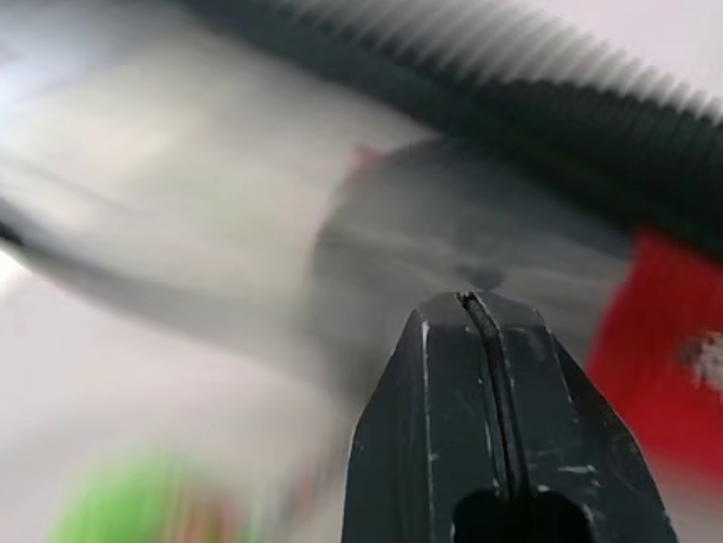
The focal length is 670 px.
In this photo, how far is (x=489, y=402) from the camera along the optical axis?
0.067 m

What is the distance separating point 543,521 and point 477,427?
0.010 metres

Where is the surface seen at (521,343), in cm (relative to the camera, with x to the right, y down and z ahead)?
(1.8, 0.8, 7.5)

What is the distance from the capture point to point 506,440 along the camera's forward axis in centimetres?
6.4

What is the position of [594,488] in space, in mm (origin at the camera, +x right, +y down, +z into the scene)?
(22, 20, 61)

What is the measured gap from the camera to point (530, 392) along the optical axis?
69mm

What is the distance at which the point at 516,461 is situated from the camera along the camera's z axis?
0.204 ft

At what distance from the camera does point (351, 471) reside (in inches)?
2.78

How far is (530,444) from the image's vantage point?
6.3cm

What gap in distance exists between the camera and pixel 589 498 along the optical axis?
0.198 ft

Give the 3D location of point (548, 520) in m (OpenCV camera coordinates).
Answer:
(0.018, 0.023, 0.061)

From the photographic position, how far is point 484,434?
64 mm

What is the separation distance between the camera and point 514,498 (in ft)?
0.199
